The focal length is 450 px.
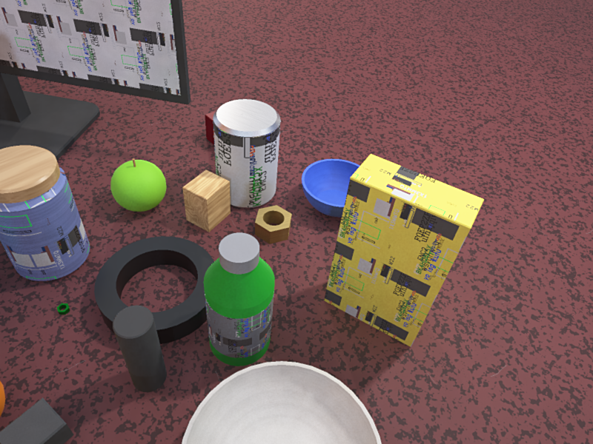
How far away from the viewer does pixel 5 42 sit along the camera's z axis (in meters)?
0.526

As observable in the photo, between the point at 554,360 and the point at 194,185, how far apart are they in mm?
404

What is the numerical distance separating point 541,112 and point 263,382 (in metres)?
0.696

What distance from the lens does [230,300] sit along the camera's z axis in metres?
0.340

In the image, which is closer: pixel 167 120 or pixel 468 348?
pixel 468 348

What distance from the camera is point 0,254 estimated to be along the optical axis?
0.469 m

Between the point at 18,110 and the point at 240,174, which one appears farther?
the point at 18,110

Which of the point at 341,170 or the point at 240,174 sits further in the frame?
the point at 341,170

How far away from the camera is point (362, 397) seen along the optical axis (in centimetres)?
39.3

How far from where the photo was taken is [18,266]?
0.433m

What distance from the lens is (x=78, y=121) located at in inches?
24.92

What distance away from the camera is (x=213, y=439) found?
342mm

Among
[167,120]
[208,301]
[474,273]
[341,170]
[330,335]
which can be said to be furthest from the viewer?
[167,120]

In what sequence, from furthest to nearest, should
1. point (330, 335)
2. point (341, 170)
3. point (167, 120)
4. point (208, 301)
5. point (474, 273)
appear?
point (167, 120) → point (341, 170) → point (474, 273) → point (330, 335) → point (208, 301)

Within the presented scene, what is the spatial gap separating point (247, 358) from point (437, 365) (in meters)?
0.177

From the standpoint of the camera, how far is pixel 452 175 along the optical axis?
0.633 meters

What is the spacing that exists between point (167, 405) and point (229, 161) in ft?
0.837

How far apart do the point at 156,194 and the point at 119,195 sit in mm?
39

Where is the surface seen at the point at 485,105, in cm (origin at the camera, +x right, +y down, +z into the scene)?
(33.0, -20.3, 78.7)

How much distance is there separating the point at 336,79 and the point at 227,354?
573mm

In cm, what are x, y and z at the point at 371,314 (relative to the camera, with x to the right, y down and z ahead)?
(7.2, 8.8, 43.3)

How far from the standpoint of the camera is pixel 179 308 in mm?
413

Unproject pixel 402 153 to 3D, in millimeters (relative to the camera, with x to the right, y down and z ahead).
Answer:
(156, -100, 661)
